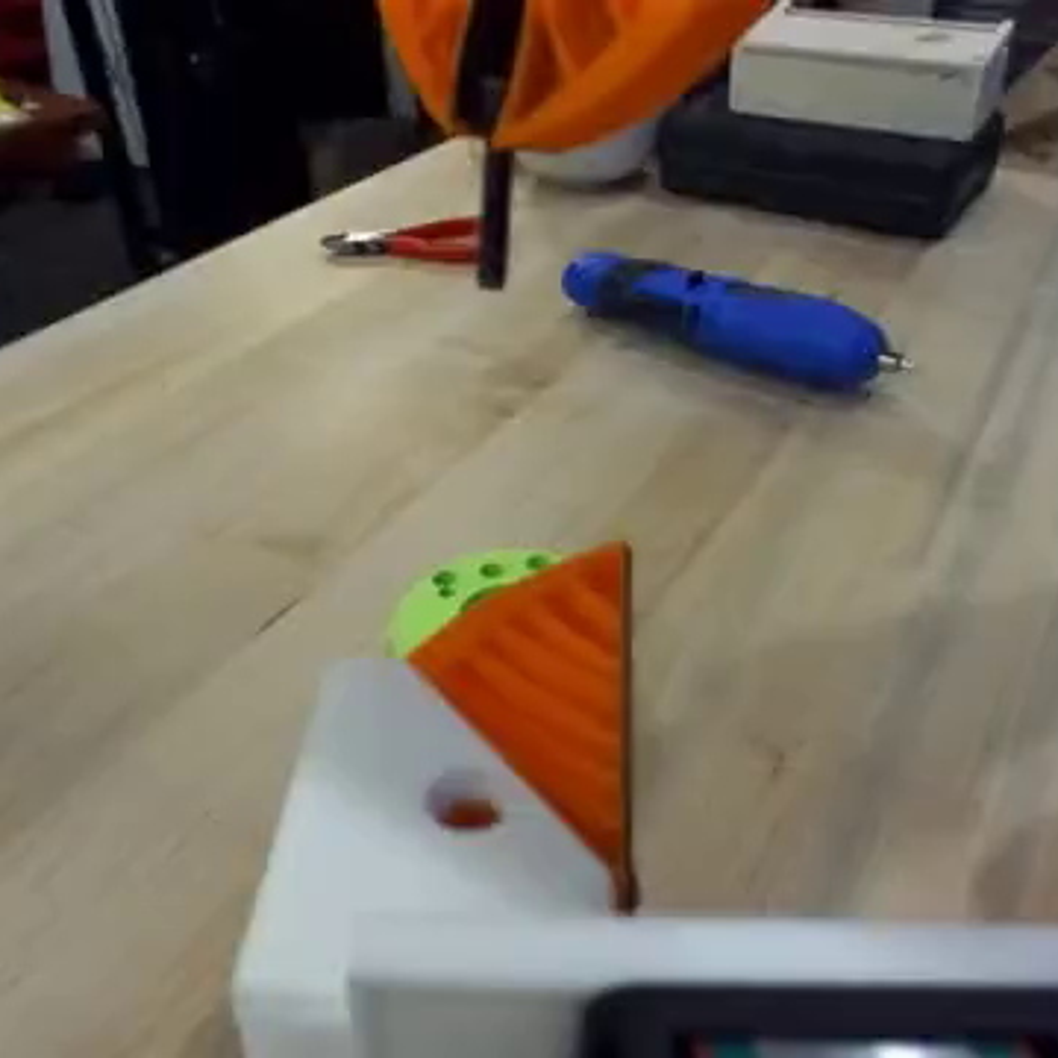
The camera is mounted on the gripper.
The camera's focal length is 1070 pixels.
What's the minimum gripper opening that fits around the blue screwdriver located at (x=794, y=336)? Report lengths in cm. I'd put it at 4.4 cm.
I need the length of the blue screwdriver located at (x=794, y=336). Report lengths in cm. Estimated 21.7 cm.
